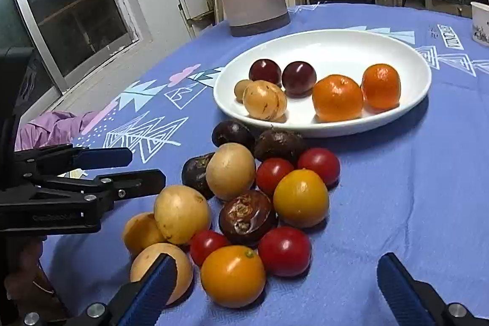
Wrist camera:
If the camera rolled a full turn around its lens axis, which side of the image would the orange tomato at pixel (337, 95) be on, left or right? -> Right
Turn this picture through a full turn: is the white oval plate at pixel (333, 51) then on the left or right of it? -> Right
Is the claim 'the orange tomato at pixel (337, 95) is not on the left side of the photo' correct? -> Yes
